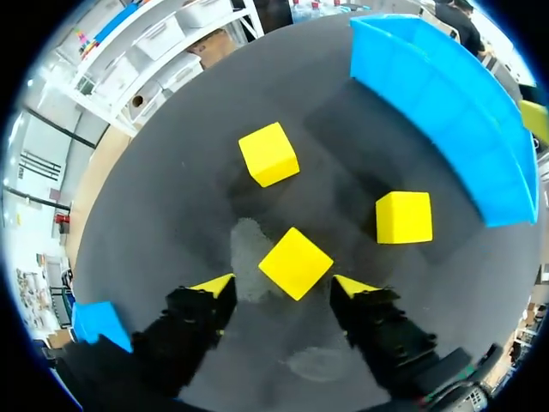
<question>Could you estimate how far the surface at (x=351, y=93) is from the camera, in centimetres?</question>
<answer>14.2 centimetres or so.</answer>
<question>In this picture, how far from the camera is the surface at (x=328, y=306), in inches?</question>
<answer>Depth: 4.5 inches.</answer>
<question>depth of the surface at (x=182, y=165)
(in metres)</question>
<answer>It's 0.157 metres away.</answer>
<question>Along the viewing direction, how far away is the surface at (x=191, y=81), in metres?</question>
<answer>Depth: 0.185 metres.</answer>
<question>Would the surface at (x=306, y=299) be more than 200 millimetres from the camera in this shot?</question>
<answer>No.</answer>
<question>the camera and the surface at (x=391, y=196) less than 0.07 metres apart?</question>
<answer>No.</answer>
